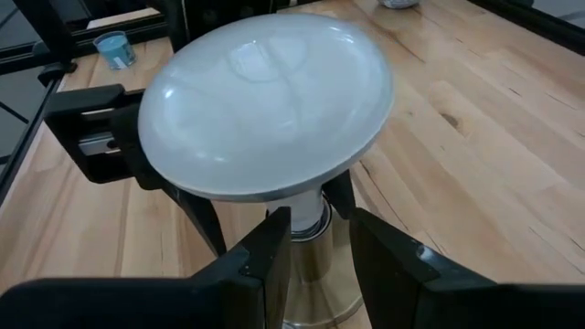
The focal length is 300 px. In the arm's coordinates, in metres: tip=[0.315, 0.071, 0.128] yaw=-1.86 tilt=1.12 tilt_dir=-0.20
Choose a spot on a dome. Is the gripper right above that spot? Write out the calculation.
Dome: at (221, 195)
Where the gripper would land: (323, 218)
Error right in the image ≈ -0.031 m
Error up in the image ≈ -0.002 m
Image right, in the arm's axes = (cos(yaw), sin(yaw)) = (cos(-1.86), sin(-1.86)) = (-0.285, -0.958)
Image up, in the arm's axes = (-sin(yaw), cos(yaw)) = (0.958, -0.285)
Move = error right × image right + error up × image up = -0.031 × (-0.285, -0.958) + (-0.002) × (0.958, -0.285) = (0.007, 0.030) m
New position = tip + move = (0.315, 0.071) + (0.007, 0.030) = (0.322, 0.101) m
Length of the move = √(0.007² + 0.030²) = 0.031 m
Lined up (within 0.02 m)? 0.031 ≥ 0.02, so no
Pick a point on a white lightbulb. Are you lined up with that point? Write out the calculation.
White lightbulb: at (265, 100)
Where the gripper would land: (323, 218)
Error right in the image ≈ -0.015 m
Error up in the image ≈ 0.029 m
Image right, in the arm's axes = (cos(yaw), sin(yaw)) = (cos(-1.86), sin(-1.86)) = (-0.285, -0.958)
Image up, in the arm's axes = (-sin(yaw), cos(yaw)) = (0.958, -0.285)
Move = error right × image right + error up × image up = -0.015 × (-0.285, -0.958) + 0.029 × (0.958, -0.285) = (0.032, 0.006) m
New position = tip + move = (0.315, 0.071) + (0.032, 0.006) = (0.347, 0.077) m
Length of the move = √(0.032² + 0.006²) = 0.033 m
Lined up (within 0.02 m)? 0.033 ≥ 0.02, so no
